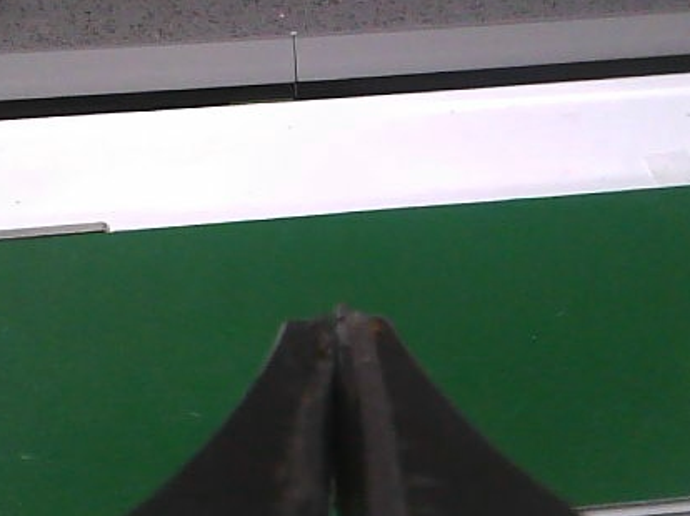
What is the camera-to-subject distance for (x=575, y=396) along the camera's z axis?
0.329 m

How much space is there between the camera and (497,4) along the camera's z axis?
19.56 inches

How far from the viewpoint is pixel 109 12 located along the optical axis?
47.4 cm

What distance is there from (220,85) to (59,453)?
29.5 cm

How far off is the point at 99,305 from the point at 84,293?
1.0cm

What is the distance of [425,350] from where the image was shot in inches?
13.56

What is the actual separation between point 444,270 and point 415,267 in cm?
1.3

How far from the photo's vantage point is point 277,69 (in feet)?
1.750

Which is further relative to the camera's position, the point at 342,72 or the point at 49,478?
the point at 342,72

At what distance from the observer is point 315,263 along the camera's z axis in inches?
14.66

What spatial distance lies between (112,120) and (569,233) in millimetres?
308

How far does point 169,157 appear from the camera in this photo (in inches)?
20.10

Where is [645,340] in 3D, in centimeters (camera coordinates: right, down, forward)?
(12.4, 3.3, 34.5)

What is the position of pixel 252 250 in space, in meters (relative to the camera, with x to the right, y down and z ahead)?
(-0.043, -0.004, 0.377)

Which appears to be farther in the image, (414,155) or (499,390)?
(414,155)

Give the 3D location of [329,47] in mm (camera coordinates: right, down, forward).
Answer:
(-10, -137, 521)

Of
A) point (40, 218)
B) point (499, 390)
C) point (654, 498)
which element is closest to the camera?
point (654, 498)

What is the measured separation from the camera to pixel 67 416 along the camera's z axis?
0.326 meters

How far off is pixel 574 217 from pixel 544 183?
0.363 ft

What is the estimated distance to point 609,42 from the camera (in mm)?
540

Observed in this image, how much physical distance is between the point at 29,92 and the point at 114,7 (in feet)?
0.326

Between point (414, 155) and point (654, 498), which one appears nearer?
point (654, 498)

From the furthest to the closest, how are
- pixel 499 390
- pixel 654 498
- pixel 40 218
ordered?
1. pixel 40 218
2. pixel 499 390
3. pixel 654 498
